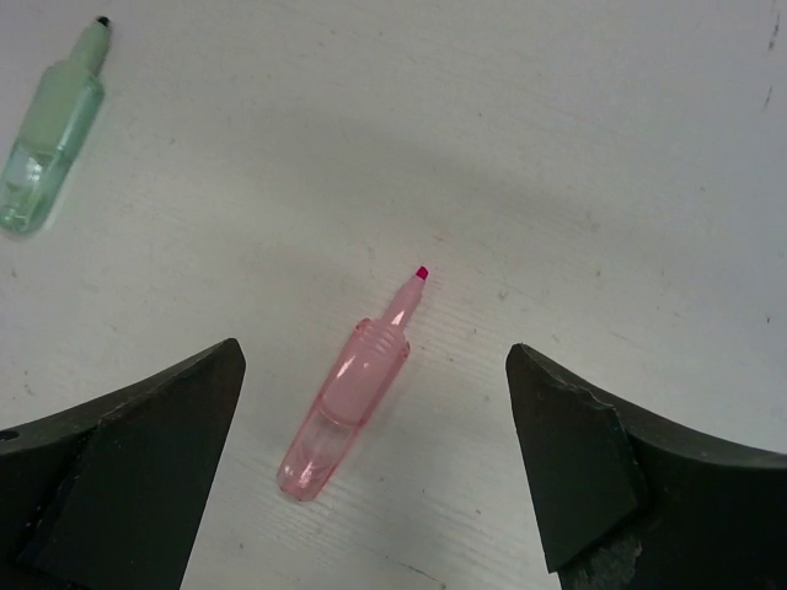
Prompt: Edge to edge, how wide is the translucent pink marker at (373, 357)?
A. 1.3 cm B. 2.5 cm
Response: B

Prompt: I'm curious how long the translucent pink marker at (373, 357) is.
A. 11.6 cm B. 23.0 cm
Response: A

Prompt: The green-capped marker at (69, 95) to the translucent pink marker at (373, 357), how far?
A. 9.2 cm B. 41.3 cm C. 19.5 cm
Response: C

